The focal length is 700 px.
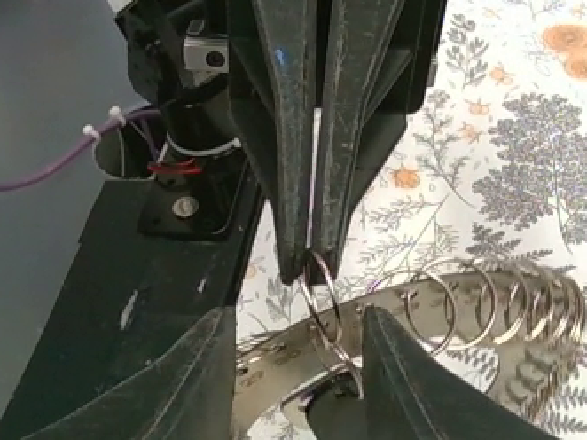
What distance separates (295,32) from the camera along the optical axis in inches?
6.36

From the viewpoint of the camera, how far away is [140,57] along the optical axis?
18.05 inches

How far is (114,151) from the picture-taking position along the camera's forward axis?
0.57 meters

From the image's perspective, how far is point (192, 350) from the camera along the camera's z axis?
11.4 centimetres

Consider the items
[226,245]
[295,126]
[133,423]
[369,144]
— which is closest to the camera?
[133,423]

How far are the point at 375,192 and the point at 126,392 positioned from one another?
0.42 metres

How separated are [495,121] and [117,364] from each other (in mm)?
328

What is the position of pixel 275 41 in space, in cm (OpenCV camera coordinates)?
(-0.4, -4.1, 16.2)

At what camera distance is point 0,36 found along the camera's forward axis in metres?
0.73

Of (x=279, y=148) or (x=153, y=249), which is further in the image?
(x=153, y=249)

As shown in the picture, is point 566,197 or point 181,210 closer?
point 566,197

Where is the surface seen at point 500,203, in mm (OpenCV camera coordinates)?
(143, -12, 478)

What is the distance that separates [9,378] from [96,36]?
0.39m

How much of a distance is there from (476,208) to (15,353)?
0.32 metres

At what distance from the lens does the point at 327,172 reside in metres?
0.16

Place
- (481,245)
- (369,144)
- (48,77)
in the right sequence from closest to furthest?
(369,144)
(481,245)
(48,77)

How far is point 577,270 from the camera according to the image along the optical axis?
43.2 cm

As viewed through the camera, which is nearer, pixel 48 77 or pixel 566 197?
pixel 566 197

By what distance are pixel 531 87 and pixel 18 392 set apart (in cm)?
43.6

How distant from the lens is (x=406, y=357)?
110 mm

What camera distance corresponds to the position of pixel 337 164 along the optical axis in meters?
0.16

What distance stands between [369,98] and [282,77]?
0.99 inches

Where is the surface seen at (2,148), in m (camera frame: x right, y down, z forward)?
(-0.250, -0.062, 0.602)
